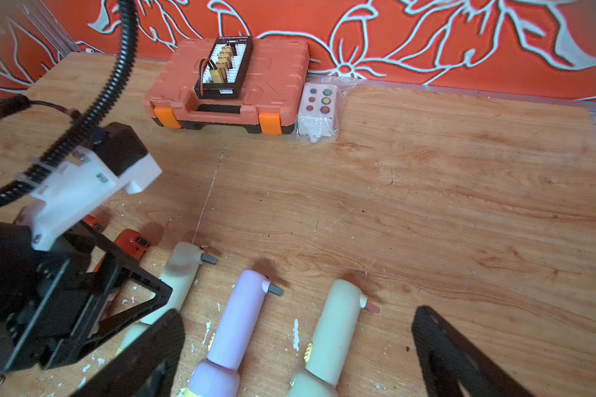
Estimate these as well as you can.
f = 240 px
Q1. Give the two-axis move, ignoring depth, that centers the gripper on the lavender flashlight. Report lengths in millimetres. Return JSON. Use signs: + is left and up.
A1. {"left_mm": 78, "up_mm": -164}

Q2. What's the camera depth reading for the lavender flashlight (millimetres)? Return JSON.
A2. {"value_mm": 220}

